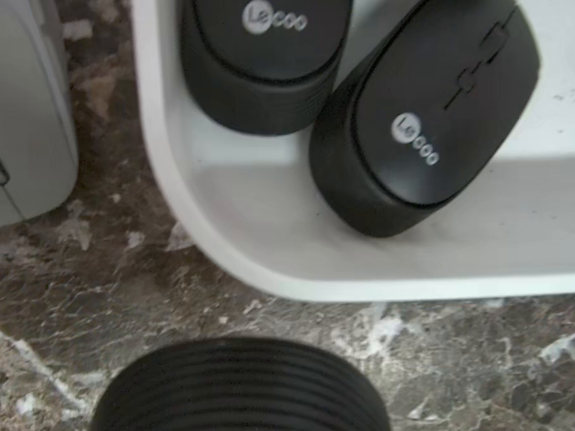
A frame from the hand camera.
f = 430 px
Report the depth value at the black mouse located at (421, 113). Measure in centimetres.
Maybe 15.0 centimetres.
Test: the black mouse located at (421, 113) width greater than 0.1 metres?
No.
